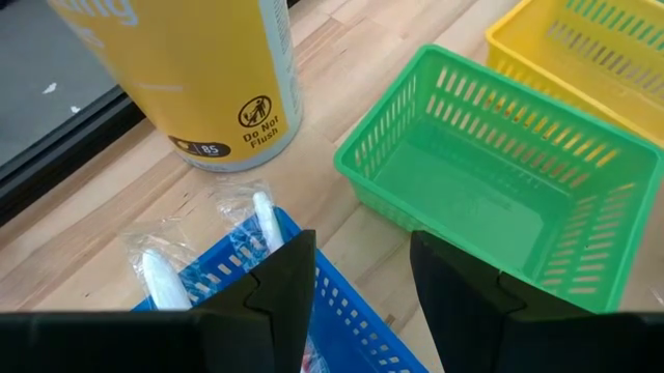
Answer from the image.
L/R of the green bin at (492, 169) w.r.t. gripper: right
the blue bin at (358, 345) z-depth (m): 0.180
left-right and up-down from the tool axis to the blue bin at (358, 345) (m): right by 0.002 / down by 0.085
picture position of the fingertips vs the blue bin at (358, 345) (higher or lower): higher
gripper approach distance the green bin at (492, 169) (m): 0.136
